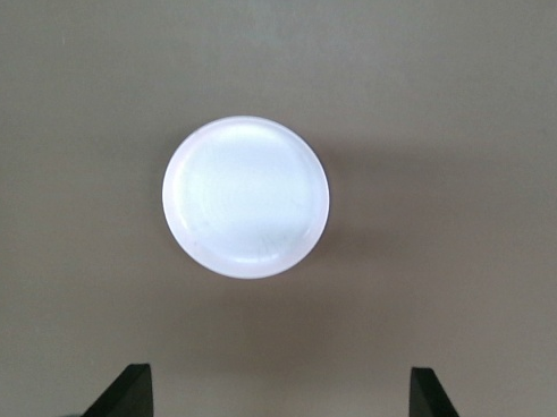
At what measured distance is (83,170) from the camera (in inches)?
20.00

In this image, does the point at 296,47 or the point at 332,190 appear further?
the point at 332,190

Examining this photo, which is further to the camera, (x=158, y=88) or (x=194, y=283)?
(x=194, y=283)

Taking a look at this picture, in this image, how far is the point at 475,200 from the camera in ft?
1.629

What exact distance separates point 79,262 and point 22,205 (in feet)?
0.293

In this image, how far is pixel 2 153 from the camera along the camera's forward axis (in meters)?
0.507

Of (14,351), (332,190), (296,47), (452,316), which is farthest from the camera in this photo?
(14,351)

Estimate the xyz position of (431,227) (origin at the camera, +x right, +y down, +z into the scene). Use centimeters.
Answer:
(18.2, 2.2, 50.7)

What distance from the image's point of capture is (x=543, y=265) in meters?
0.513

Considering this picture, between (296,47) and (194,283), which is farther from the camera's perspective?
(194,283)

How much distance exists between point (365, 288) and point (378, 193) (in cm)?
12.0

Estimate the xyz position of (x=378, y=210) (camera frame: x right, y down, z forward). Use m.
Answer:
(0.117, 0.002, 0.505)

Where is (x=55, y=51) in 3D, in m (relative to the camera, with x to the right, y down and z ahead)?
(-0.231, -0.163, 0.475)

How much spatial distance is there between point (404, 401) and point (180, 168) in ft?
1.370

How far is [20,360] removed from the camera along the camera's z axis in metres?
0.576

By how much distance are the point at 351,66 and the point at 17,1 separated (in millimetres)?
343

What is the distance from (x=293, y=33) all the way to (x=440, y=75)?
164mm

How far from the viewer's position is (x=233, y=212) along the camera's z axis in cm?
51.0

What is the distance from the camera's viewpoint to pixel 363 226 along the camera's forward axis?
511mm

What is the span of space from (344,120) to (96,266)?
0.338m

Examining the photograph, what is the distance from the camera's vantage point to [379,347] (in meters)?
0.551

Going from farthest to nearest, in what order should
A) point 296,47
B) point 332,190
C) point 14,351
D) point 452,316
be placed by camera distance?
point 14,351, point 452,316, point 332,190, point 296,47

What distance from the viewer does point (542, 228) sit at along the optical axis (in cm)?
50.1
